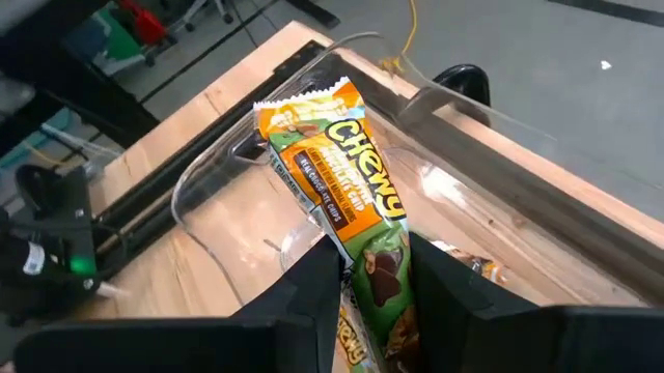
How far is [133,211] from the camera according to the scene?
1.168ft

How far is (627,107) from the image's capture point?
112.0 centimetres

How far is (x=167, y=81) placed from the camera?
2.497m

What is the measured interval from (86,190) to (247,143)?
21.5cm

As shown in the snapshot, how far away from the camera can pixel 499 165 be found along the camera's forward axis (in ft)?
0.780

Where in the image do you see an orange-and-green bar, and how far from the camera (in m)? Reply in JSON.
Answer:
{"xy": [337, 177], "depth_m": 0.092}

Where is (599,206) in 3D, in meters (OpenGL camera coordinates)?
(0.152, -0.012, -0.194)

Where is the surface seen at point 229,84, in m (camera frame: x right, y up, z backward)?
(-0.146, 0.136, -0.443)

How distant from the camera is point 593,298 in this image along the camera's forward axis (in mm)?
183

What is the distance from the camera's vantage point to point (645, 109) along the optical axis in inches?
43.14

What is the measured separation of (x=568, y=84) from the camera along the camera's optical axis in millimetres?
1246

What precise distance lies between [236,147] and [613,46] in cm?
154.2

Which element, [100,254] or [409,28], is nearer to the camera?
[100,254]

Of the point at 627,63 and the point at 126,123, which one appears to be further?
the point at 627,63

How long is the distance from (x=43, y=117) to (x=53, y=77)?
7.8cm

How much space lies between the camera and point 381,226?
9.0 centimetres

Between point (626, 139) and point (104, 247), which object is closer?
point (104, 247)

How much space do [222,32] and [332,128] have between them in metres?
2.903
